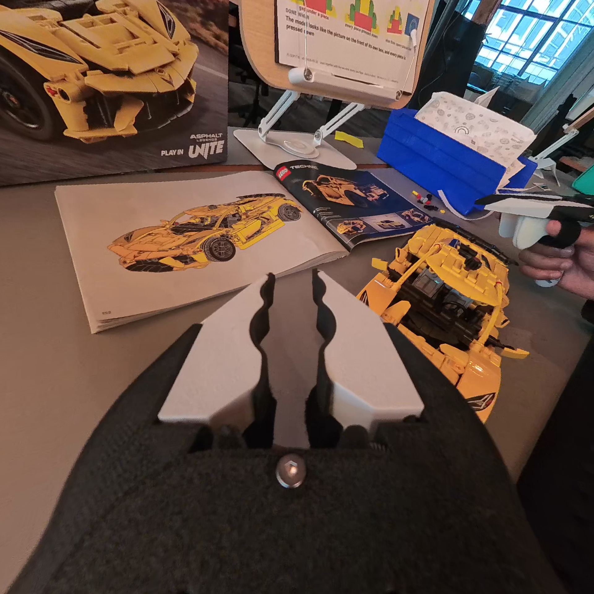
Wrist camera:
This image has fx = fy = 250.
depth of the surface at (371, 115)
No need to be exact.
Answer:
3.85 m.
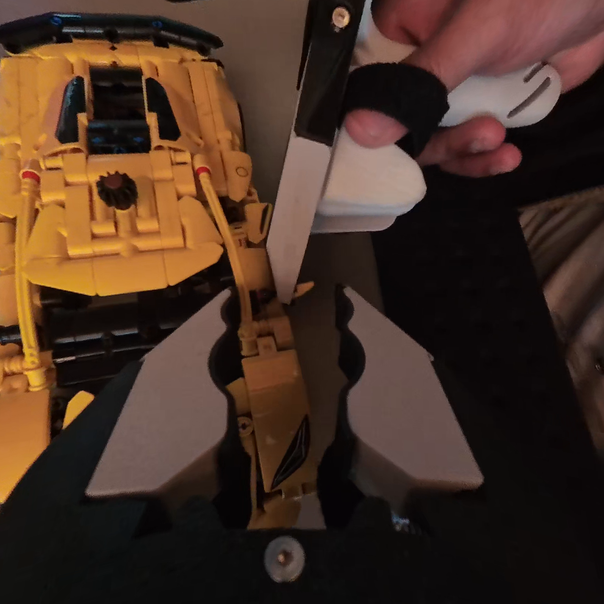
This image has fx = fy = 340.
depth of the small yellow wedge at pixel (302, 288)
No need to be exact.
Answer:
0.16 m.
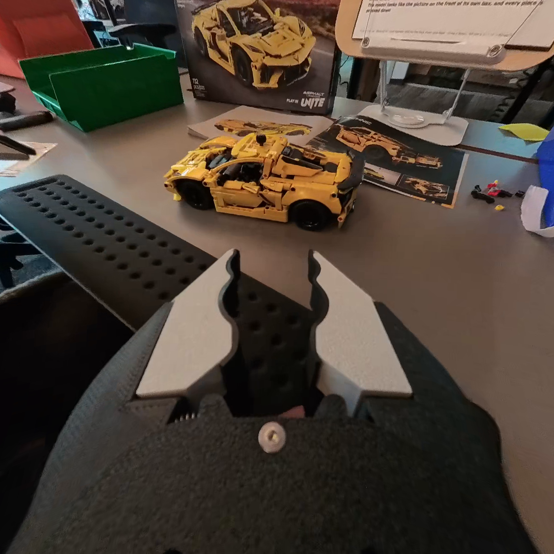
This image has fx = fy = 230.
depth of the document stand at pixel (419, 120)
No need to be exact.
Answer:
0.50 m.
